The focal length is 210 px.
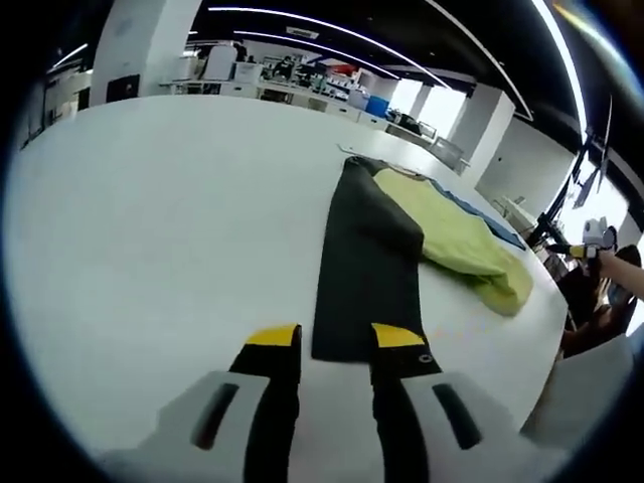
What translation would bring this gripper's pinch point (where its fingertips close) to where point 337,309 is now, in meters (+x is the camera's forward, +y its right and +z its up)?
(0.030, 0.007, -0.005)

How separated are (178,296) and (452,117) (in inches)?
230.56

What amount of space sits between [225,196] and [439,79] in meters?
6.29

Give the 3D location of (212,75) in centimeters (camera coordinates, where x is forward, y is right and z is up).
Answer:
(146.0, -123.4, 166.3)

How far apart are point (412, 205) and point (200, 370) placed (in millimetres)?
347

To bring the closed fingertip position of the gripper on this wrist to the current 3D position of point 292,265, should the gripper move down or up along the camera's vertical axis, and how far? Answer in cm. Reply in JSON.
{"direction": "up", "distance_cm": 2.6}

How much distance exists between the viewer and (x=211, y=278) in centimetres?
14.2

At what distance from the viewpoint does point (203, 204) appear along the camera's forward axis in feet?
0.66

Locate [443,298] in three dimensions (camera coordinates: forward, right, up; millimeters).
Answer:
(199, 120, -67)

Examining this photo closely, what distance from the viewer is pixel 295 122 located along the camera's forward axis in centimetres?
57.5

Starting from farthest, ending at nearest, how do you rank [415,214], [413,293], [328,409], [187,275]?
[415,214] > [413,293] > [187,275] > [328,409]

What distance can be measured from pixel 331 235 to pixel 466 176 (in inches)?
177.58

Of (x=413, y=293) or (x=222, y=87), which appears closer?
(x=413, y=293)

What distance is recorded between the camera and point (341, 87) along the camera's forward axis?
16.274ft

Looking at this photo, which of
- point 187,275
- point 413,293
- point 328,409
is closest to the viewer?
point 328,409

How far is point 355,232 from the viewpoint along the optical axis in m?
0.23

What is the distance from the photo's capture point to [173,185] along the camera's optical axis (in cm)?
20.7

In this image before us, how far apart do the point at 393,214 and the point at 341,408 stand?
0.21m

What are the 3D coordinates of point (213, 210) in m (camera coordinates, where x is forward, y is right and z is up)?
(0.200, -0.125, 0.027)

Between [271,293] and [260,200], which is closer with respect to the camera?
[271,293]

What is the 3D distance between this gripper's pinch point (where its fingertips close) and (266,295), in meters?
0.05

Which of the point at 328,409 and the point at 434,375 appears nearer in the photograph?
the point at 434,375

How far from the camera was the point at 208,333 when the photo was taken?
0.353 ft

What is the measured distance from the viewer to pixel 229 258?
16.3 cm

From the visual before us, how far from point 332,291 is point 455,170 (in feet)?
10.42

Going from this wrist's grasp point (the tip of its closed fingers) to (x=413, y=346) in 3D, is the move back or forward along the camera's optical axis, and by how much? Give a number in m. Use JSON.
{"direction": "back", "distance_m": 0.040}

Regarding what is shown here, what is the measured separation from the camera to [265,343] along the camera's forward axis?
9.1 cm
